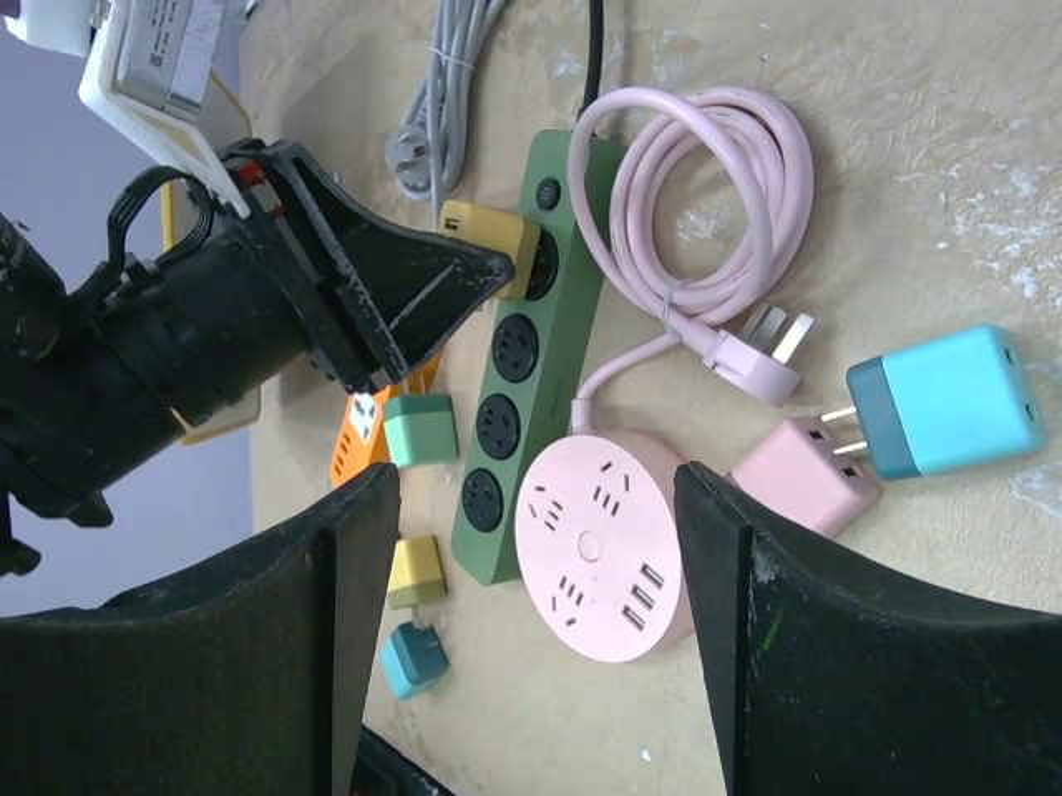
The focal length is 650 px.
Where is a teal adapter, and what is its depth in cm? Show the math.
Position in the image: (946, 400)
Edge pixels: (911, 347), (949, 469)
Span in the image = sqrt((949 - 911)^2 + (469 - 347)^2) = 128 px
Physical span: about 4.0 cm
Distance = focal length * physical span / span in the image = 650 * 4.0 / 128 = 20.3 cm
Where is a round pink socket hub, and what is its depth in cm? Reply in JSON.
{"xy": [598, 538], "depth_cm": 30.7}
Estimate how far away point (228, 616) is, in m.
0.07
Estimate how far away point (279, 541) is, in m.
0.10
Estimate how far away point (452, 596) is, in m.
0.45
